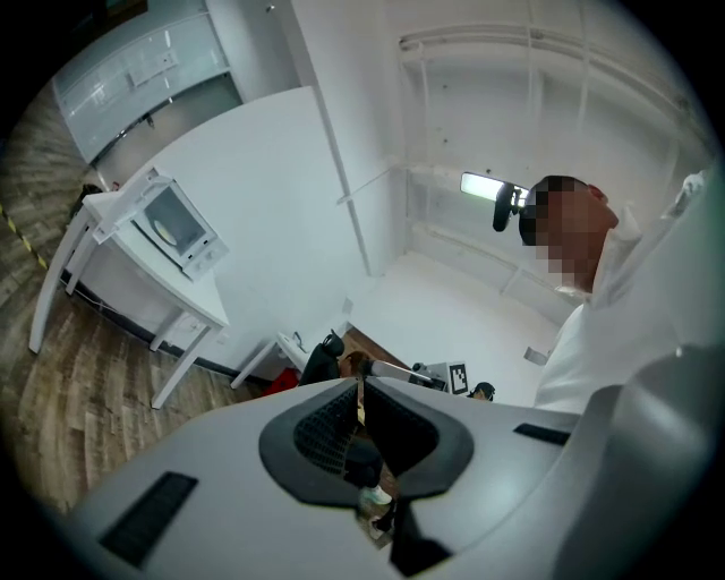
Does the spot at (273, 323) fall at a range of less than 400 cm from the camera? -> yes
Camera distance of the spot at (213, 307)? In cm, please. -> about 70.7 cm
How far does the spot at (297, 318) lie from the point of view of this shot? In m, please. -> about 1.927 m
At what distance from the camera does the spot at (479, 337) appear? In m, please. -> about 1.935 m
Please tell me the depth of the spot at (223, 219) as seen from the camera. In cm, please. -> about 93.6 cm
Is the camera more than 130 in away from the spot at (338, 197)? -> no
